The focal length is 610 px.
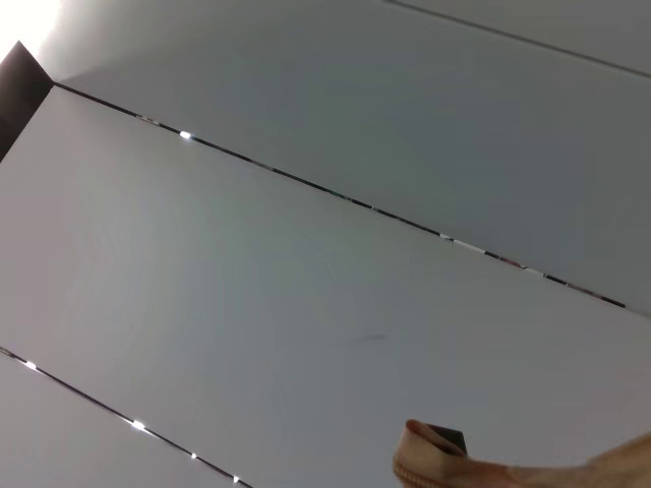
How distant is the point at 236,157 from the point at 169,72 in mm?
170

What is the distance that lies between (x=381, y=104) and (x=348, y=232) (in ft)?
0.804

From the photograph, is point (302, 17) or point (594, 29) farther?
point (302, 17)

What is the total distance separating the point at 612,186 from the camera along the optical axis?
0.632m

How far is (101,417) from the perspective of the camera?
82.7 centimetres

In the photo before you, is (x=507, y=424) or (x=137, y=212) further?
(x=137, y=212)

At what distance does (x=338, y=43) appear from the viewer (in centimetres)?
62.1

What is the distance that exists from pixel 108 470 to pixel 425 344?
44.2 cm

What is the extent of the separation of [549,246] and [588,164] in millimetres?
172

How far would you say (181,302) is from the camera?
34.28 inches

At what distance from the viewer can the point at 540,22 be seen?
1.615 feet

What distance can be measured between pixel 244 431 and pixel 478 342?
12.78 inches

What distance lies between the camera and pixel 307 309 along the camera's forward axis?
0.846 metres

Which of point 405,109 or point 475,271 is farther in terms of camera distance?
point 475,271

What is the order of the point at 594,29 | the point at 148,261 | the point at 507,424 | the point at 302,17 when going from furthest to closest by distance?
the point at 148,261 → the point at 507,424 → the point at 302,17 → the point at 594,29

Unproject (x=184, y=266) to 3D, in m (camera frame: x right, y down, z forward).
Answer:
(-0.213, 0.031, 0.889)

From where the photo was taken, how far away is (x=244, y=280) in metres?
0.871

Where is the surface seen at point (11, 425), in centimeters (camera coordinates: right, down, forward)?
(-43.2, 24.3, 83.6)

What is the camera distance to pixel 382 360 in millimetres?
811

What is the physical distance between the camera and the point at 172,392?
2.715ft

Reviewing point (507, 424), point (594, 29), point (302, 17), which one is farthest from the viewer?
point (507, 424)

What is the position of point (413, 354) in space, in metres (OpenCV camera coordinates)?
(0.106, 0.143, 0.810)

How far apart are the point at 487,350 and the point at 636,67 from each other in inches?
16.46
